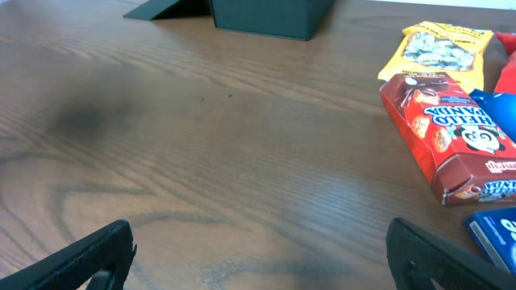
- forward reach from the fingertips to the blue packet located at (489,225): 0.08 metres
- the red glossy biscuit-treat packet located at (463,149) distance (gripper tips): 0.20 metres
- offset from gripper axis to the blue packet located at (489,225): Right: 0.17 metres, down: 0.06 metres
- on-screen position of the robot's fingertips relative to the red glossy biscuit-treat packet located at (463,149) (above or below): Below
